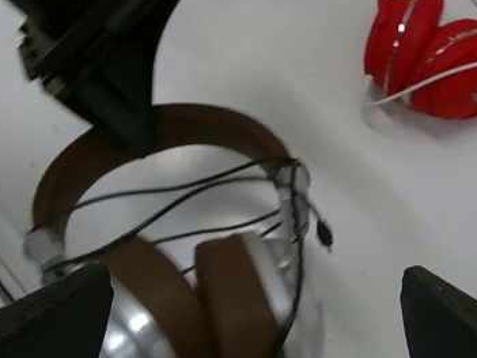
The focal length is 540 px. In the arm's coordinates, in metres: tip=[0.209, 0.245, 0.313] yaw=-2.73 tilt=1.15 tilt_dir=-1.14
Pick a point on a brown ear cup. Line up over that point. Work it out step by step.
Brown ear cup: at (136, 264)
Spot straight below the gripper: (271, 304)
Offset right in the picture ≈ -0.057 m
Offset up in the picture ≈ 0.016 m
Picture right, in the arm's axes = (cos(yaw), sin(yaw)) = (cos(-2.73), sin(-2.73)) = (-0.916, -0.400)
Picture up, in the arm's axes = (-sin(yaw), cos(yaw)) = (0.400, -0.916)
Move = offset right · picture right + offset up · picture up = -0.057 · (-0.916, -0.400) + 0.016 · (0.400, -0.916) = (0.059, 0.008) m
Target = tip + move = (0.209, 0.245) + (0.059, 0.008) = (0.268, 0.253) m
Length of the move = √(0.059² + 0.008²) = 0.060 m
Lined up already (within 0.02 m)? 0.060 ≥ 0.02, so no
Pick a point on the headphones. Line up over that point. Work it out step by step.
Headphones: at (450, 68)
Spot straight below the gripper: (271, 304)
Offset right in the picture ≈ 0.128 m
Offset up in the picture ≈ 0.191 m
Picture right, in the arm's axes = (cos(yaw), sin(yaw)) = (cos(-2.73), sin(-2.73)) = (-0.916, -0.400)
Picture up, in the arm's axes = (-sin(yaw), cos(yaw)) = (0.400, -0.916)
Move = offset right · picture right + offset up · picture up = 0.128 · (-0.916, -0.400) + 0.191 · (0.400, -0.916) = (-0.041, -0.226) m
Target = tip + move = (0.209, 0.245) + (-0.041, -0.226) = (0.168, 0.019) m
Length of the move = √((-0.041)² + (-0.226)²) = 0.230 m
Lined up already (within 0.02 m)? 0.230 ≥ 0.02, so no
